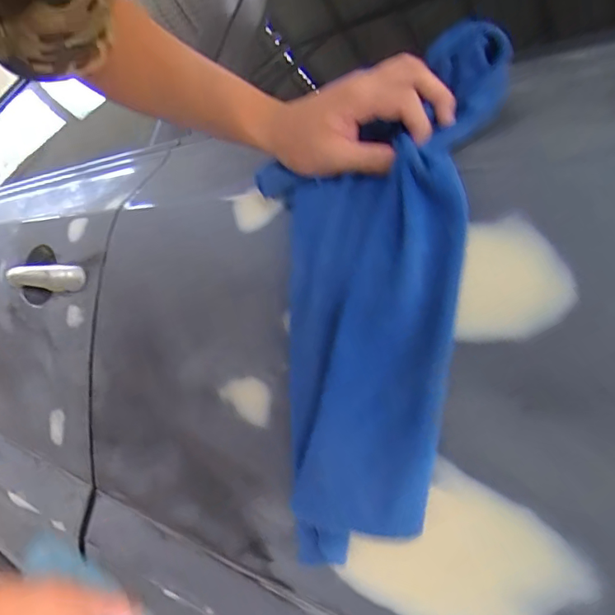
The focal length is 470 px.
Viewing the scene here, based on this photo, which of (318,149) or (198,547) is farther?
(198,547)

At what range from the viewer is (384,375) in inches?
12.66

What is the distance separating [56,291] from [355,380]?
49.7 centimetres

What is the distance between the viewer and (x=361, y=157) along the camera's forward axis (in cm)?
36.5

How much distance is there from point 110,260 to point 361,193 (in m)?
0.37

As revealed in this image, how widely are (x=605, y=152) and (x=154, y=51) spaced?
15.12 inches

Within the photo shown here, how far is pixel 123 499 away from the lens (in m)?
0.57

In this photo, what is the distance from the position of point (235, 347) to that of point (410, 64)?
0.940ft

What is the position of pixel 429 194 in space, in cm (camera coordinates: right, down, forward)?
(8.4, -7.7, 31.8)

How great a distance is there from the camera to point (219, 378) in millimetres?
456

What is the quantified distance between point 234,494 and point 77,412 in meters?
0.30

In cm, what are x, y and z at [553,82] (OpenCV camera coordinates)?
(19.8, -18.1, 37.5)

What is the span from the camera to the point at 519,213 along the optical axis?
310 millimetres

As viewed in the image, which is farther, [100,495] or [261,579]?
[100,495]

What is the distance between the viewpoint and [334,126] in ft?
1.18

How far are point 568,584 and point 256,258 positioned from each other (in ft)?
1.11

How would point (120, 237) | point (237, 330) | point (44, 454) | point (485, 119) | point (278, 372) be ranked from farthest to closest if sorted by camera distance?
point (44, 454) > point (120, 237) > point (237, 330) > point (278, 372) > point (485, 119)

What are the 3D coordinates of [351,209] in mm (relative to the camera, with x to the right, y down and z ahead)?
(34, -76, 364)

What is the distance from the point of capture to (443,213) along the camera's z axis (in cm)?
31.4

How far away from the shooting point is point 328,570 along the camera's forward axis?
39.3 cm

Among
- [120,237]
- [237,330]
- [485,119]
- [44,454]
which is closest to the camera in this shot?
[485,119]

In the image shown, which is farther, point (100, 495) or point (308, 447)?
point (100, 495)

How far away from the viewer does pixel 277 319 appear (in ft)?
1.35
